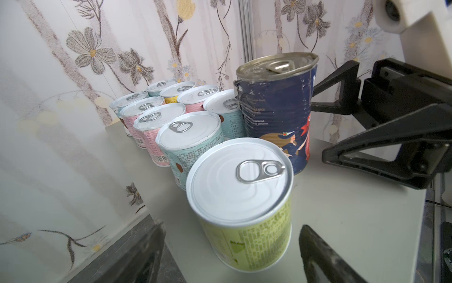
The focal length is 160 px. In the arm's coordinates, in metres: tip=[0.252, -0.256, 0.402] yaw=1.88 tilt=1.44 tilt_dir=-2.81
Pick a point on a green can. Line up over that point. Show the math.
Green can: pixel (240, 203)
Going straight down, the gripper lands at: (229, 231)
Error right in the image ≈ 0.009 m
Error up in the image ≈ 0.006 m
Image right, in the arm's axes = (cos(yaw), sin(yaw)) = (cos(1.88), sin(1.88)) = (-0.304, 0.953)
Image up, in the arm's axes = (-sin(yaw), cos(yaw)) = (-0.953, -0.304)
Move = error right × image right + error up × image up = 0.009 × (-0.304, 0.953) + 0.006 × (-0.953, -0.304) = (-0.008, 0.007) m
Target = tip + move = (0.252, -0.256) + (-0.008, 0.007) = (0.244, -0.249) m
Length of the move = √((-0.008)² + 0.007²) = 0.011 m
Lined up to begin with (within 0.02 m)? 0.011 < 0.02, so yes
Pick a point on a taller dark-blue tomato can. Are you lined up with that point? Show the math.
Taller dark-blue tomato can: pixel (276, 117)
Going straight down, the gripper lands at: (229, 231)
Error right in the image ≈ 0.046 m
Error up in the image ≈ 0.072 m
Image right, in the arm's axes = (cos(yaw), sin(yaw)) = (cos(1.88), sin(1.88)) = (-0.304, 0.953)
Image up, in the arm's axes = (-sin(yaw), cos(yaw)) = (-0.953, -0.304)
Move = error right × image right + error up × image up = 0.046 × (-0.304, 0.953) + 0.072 × (-0.953, -0.304) = (-0.083, 0.022) m
Target = tip + move = (0.252, -0.256) + (-0.083, 0.022) = (0.169, -0.234) m
Length of the move = √((-0.083)² + 0.022²) = 0.086 m
Lined up (within 0.02 m)? 0.086 ≥ 0.02, so no
